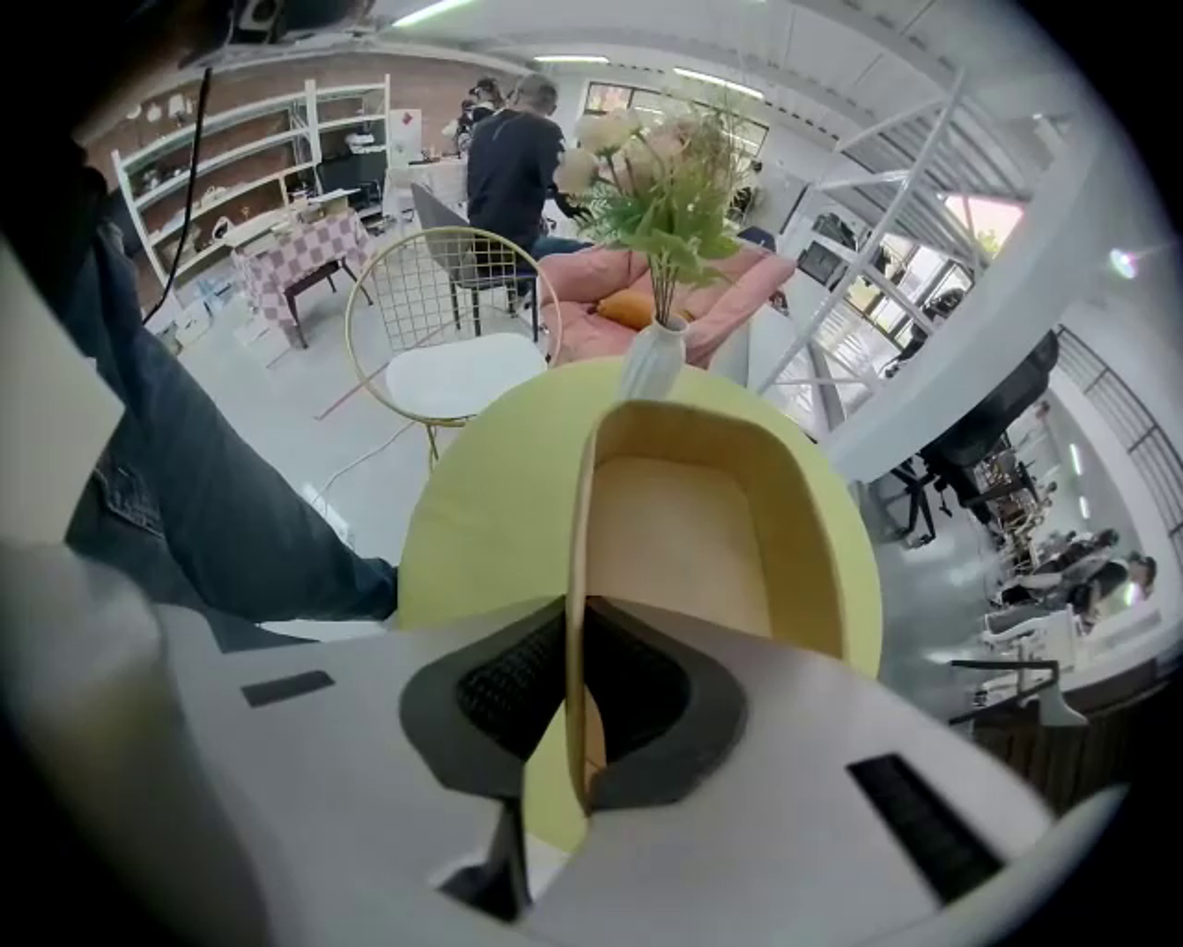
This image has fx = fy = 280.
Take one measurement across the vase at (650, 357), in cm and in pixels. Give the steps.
Physical span ~ 5.0 cm
Endpoints: (631, 348), (677, 371)
Apparent span = sqrt((677 - 631)**2 + (371 - 348)**2) = 51 px
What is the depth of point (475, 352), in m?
0.71
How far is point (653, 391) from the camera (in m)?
0.28
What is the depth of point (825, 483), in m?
0.34
